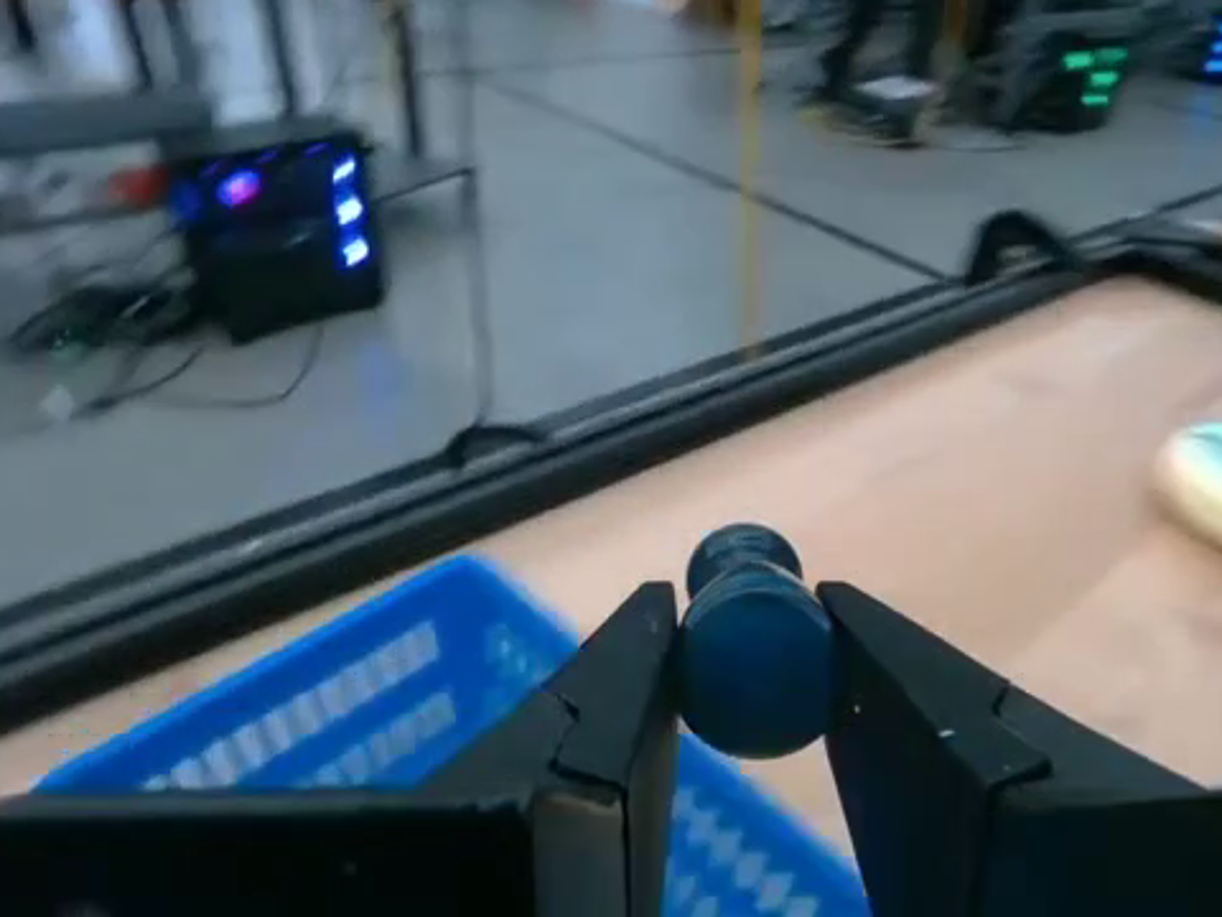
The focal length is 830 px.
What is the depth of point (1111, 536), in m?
0.34
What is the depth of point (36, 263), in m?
2.47
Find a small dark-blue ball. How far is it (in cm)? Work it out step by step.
Pixel: (752, 668)
Endpoints: (681, 640), (833, 640)
Apparent size = 833 - 681 = 152 px
Actual size ~ 1.7 cm
Depth = focal length * actual size / apparent size = 830 * 1.7 / 152 = 9.3 cm
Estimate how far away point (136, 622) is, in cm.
25.8
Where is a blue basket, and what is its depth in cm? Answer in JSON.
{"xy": [355, 727], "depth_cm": 22.0}
